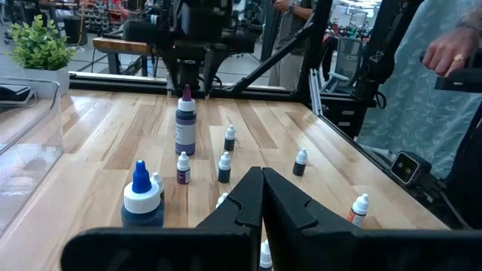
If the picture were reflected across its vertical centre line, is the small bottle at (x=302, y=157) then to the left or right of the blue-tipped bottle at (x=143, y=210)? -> Left.
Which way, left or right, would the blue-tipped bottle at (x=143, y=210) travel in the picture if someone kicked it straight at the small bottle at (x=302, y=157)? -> Right.
